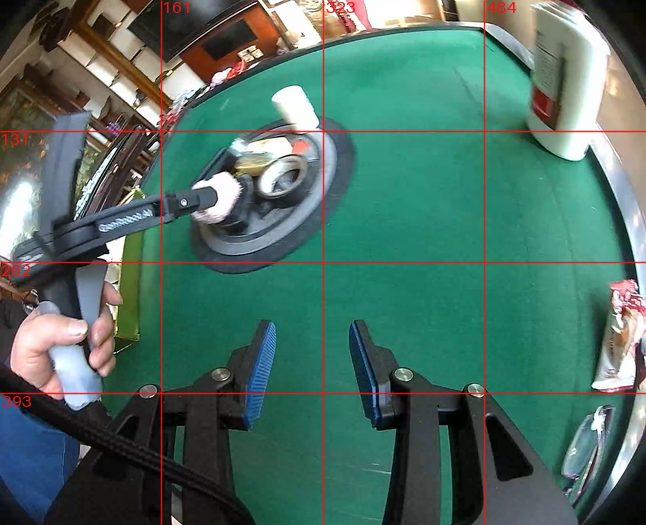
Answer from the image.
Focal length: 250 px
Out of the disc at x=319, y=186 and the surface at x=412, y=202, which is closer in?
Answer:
The surface at x=412, y=202.
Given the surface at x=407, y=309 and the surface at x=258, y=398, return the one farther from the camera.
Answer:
The surface at x=407, y=309.
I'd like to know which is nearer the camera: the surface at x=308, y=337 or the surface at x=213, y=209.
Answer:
The surface at x=308, y=337.
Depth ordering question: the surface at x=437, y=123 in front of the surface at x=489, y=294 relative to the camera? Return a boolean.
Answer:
False
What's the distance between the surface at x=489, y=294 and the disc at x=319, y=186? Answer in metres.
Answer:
0.177 meters.
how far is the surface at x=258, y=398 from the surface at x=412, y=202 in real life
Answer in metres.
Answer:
0.177 meters.
